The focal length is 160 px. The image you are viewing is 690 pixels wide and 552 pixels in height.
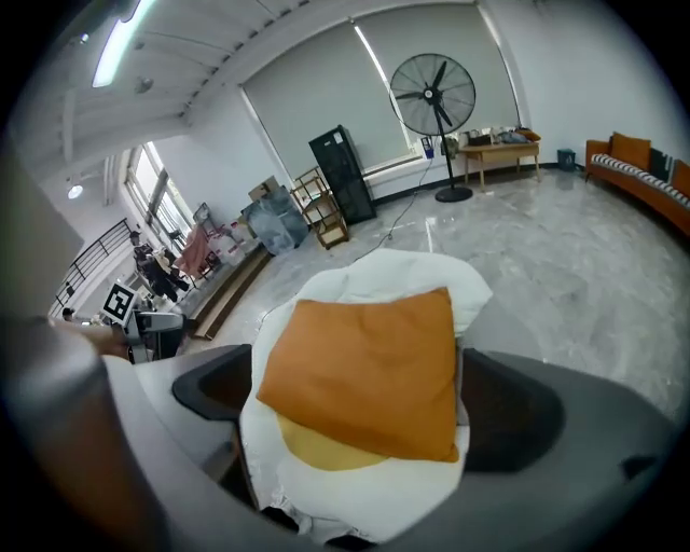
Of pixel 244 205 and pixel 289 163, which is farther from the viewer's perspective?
pixel 244 205

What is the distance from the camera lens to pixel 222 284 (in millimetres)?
1799

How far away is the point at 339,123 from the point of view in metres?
1.661

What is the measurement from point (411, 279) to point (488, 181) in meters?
2.131

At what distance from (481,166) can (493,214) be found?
666 mm

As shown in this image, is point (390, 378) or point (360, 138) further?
point (360, 138)

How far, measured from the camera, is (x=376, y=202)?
2.128 meters

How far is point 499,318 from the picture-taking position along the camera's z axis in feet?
0.950

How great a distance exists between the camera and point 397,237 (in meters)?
1.338

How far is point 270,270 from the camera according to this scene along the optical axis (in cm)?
196.3

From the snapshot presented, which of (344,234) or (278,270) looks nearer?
(344,234)

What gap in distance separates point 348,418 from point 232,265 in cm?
272.2

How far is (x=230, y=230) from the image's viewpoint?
2.253m

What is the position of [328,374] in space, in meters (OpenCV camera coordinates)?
(-0.047, 0.212, 0.303)

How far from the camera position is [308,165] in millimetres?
2071

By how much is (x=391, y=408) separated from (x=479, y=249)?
1.037 meters

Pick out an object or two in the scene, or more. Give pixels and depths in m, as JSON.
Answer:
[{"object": "pillow", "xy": [371, 371], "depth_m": 0.287}]

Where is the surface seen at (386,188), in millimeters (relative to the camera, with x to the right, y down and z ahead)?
(474, -1122, 1983)
